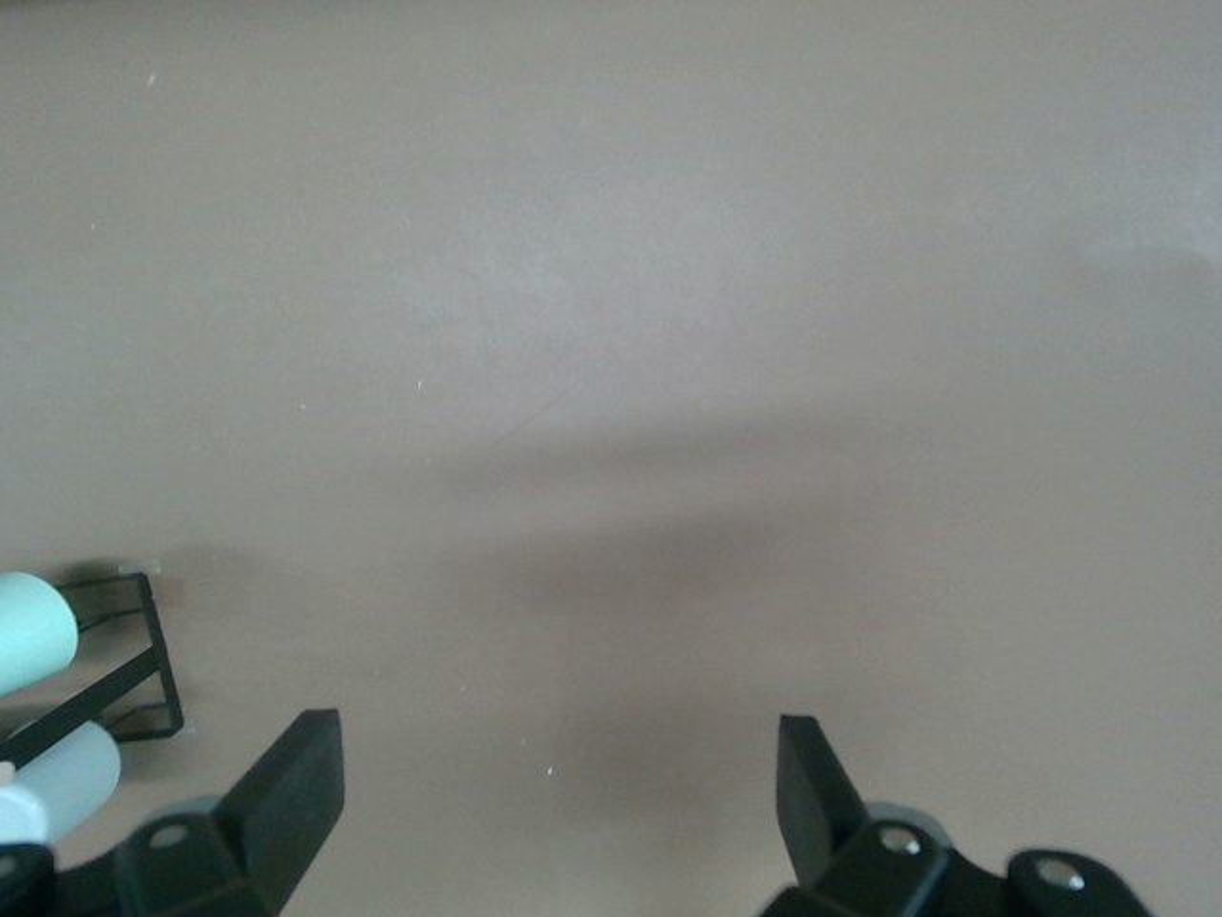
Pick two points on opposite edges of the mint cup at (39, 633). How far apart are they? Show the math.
Physical size ≈ 6.5 cm
Opposite edges: (39, 577), (39, 681)
Apparent size = 681 - 577 = 104 px
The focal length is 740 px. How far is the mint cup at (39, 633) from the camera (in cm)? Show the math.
Depth = focal length · physical size / apparent size = 740 · 6.5 / 104 = 46.2 cm
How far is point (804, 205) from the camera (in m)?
0.536
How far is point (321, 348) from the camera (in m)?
0.540
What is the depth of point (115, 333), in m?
0.534
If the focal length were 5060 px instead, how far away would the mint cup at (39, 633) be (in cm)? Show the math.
Depth = focal length · physical size / apparent size = 5060 · 6.5 / 104 = 316.2 cm
